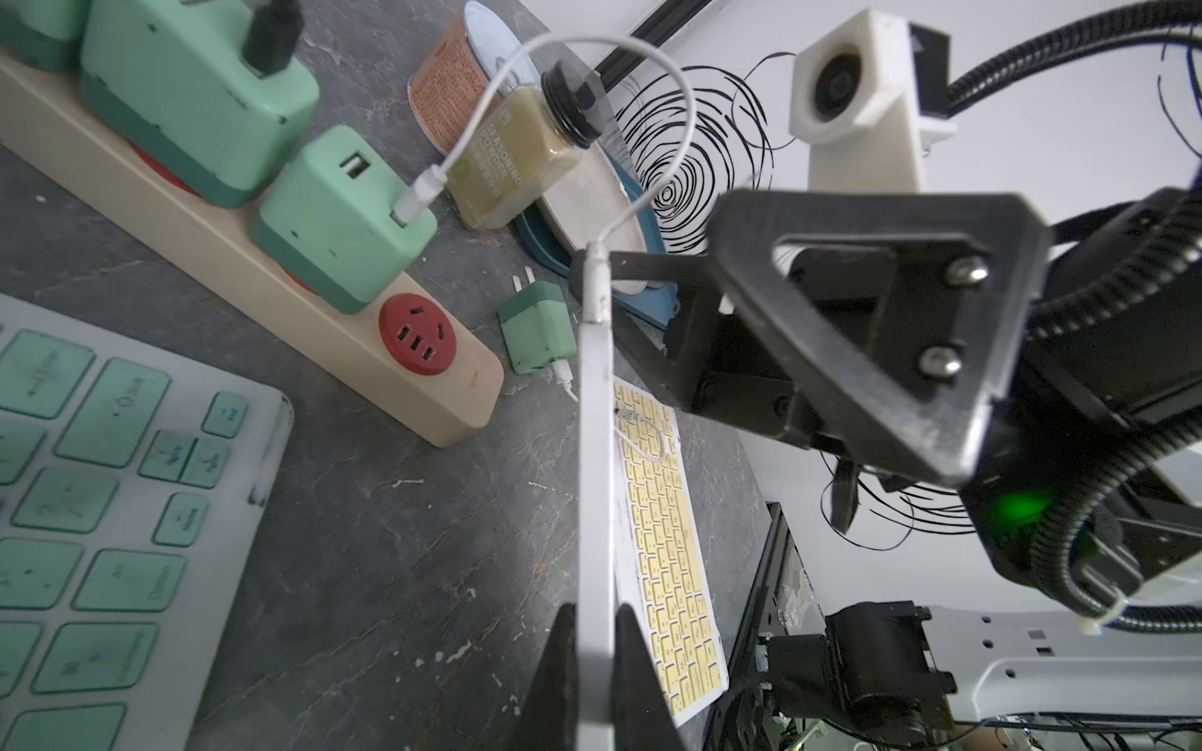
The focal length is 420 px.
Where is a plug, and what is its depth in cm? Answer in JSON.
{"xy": [323, 225], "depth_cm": 13.3}
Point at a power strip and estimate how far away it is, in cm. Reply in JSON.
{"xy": [252, 290], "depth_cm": 15.3}
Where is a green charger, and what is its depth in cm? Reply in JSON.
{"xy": [210, 113], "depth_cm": 11.4}
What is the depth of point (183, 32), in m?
0.104
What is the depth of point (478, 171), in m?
0.261
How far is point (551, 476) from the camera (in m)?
0.270
